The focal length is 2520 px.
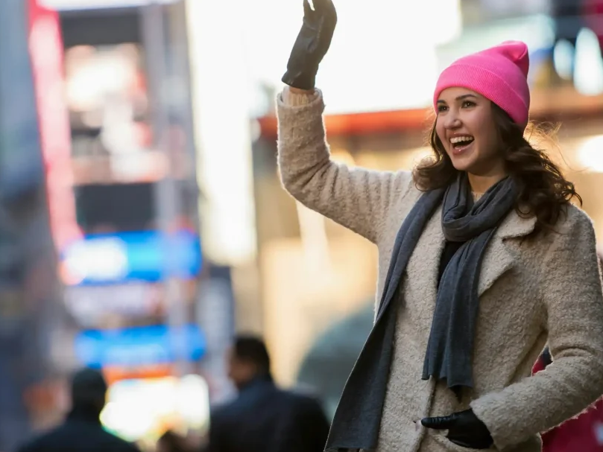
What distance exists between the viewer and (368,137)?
2489 cm

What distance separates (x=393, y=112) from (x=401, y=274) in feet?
62.6

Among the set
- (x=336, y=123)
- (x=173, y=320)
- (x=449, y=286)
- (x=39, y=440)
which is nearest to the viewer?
(x=449, y=286)

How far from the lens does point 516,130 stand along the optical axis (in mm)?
5715

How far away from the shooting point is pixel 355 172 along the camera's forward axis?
19.7ft

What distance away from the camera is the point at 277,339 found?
25.1 meters

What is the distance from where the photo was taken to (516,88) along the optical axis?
5.75m

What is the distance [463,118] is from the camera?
5.66 m

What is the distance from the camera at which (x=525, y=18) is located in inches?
936

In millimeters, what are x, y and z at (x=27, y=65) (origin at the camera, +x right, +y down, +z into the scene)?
(-8667, -5087, 79735)

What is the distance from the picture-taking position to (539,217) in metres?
5.53

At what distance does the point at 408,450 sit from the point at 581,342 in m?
0.44

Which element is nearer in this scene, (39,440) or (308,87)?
(308,87)

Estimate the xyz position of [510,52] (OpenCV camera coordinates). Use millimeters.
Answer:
(491, -407, 5917)

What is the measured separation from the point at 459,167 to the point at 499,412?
65cm

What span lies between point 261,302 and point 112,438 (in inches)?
559

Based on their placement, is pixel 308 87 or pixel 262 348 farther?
pixel 262 348

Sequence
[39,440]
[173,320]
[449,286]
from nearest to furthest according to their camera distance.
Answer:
[449,286], [39,440], [173,320]

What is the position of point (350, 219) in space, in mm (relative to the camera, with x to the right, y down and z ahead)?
(117, -16, 5999)

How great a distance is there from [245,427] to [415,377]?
6450 millimetres

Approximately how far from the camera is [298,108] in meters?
5.83

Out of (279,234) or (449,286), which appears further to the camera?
(279,234)

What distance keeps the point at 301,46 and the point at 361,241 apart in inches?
756
